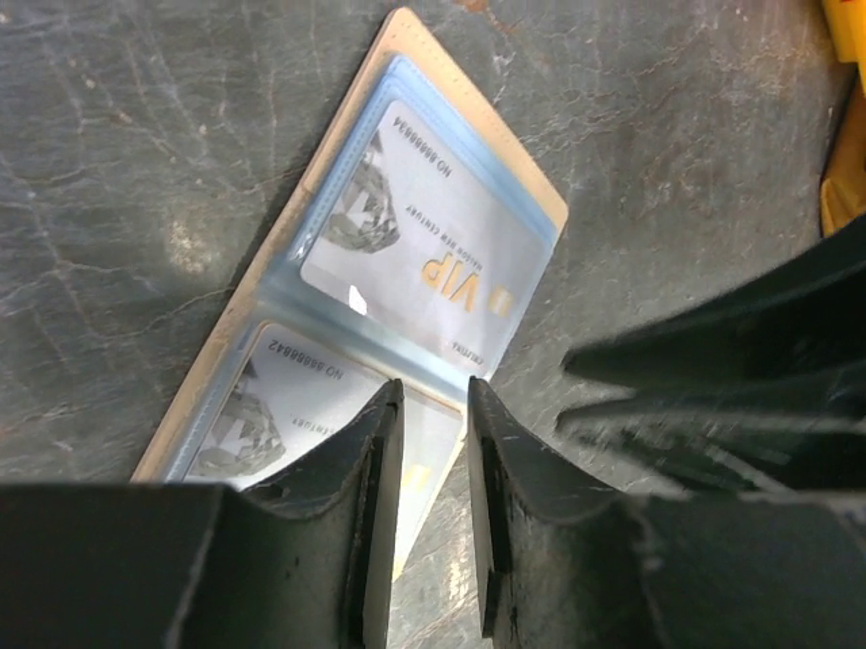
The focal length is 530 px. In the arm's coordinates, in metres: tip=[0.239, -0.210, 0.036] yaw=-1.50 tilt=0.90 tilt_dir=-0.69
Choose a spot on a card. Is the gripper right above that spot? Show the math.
Card: at (420, 249)
Where the gripper would land: (382, 373)
Gap right in the picture ≈ 0.011 m
Gap up in the picture ≈ 0.039 m
Picture right, in the arm's axes = (cos(yaw), sin(yaw)) = (cos(-1.50), sin(-1.50)) = (0.071, -0.997)
Picture up, in the arm's axes = (-sin(yaw), cos(yaw)) = (0.997, 0.071)
Move = gap right × picture right + gap up × picture up = 0.011 × (0.071, -0.997) + 0.039 × (0.997, 0.071) = (0.040, -0.008) m
Goal = tip + move = (0.239, -0.210) + (0.040, -0.008) = (0.279, -0.218) m
Distance to move = √(0.040² + (-0.008)²) = 0.041 m
Lined up (within 0.02 m)? 0.041 ≥ 0.02, so no
